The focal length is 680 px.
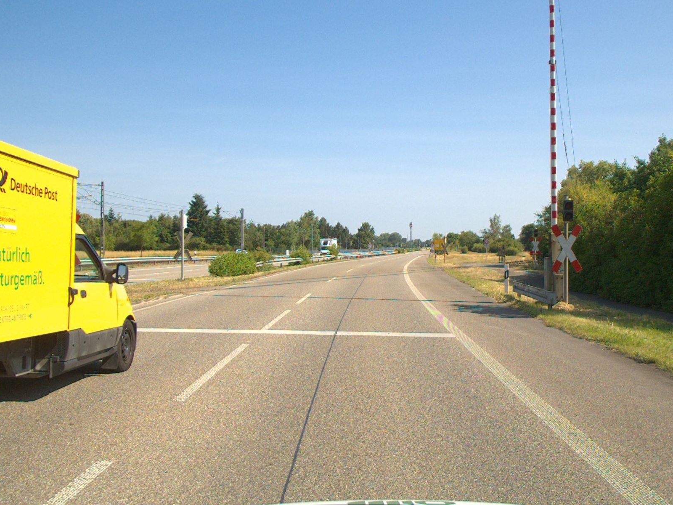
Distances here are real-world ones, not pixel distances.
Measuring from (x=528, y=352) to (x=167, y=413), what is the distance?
602cm

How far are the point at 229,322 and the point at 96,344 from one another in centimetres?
670

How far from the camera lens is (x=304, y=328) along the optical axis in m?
13.0

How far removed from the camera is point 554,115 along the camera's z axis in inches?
758

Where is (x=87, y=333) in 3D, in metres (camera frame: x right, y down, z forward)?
(-2.55, 0.79, 7.07)

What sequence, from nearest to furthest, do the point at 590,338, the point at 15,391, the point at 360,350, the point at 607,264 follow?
1. the point at 15,391
2. the point at 360,350
3. the point at 590,338
4. the point at 607,264

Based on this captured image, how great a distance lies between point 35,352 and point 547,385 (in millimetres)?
5405

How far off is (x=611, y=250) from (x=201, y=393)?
80.2 feet

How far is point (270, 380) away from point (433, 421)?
8.48ft

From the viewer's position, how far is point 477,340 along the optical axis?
37.9ft

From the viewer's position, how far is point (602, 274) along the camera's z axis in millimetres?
27183

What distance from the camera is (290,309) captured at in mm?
17057

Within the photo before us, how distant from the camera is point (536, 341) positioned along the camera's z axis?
37.4ft

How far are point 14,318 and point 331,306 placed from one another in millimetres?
12622

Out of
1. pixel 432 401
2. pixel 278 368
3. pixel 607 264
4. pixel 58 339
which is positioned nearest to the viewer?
pixel 58 339

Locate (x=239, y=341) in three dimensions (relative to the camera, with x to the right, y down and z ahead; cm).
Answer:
(-158, 138, 1114)

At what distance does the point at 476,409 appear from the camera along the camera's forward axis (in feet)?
21.5

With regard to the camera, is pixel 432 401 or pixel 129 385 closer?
pixel 432 401

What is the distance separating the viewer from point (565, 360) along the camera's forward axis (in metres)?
9.56

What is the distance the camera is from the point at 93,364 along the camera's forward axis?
737 cm

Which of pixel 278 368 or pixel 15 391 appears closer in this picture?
pixel 15 391

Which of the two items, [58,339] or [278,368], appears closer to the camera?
[58,339]

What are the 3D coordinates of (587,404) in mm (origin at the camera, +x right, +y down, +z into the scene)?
(2537, 1462, 6774)
